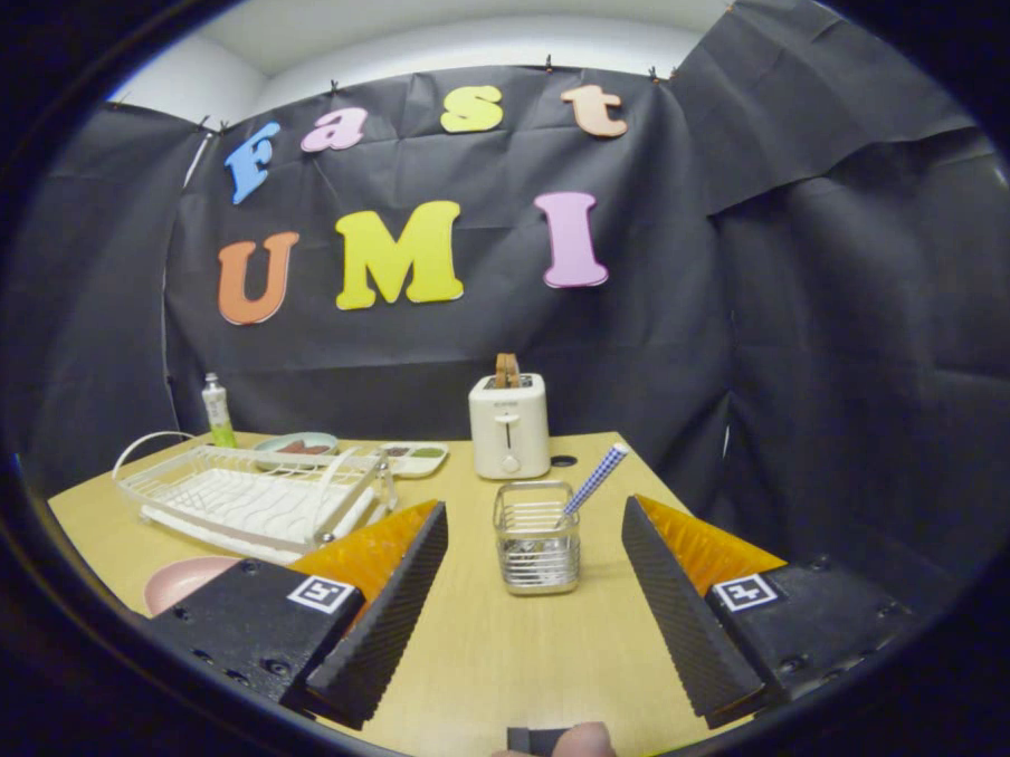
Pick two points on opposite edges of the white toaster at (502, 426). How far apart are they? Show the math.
Actual span ≈ 11.6 cm
Edges: (471, 429), (546, 423)
Span in the image = √((546 − 471)² + (429 − 423)²) = 75 px
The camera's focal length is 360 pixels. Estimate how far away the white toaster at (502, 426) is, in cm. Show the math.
Distance from the camera = focal length × actual span / span in the image = 360 × 11.6 / 75 = 55.7 cm
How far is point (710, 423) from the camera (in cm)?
92.8
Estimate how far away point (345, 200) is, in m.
0.81
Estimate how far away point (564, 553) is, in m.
0.26
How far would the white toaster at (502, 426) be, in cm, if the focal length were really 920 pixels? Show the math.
Distance from the camera = focal length × actual span / span in the image = 920 × 11.6 / 75 = 142.3 cm
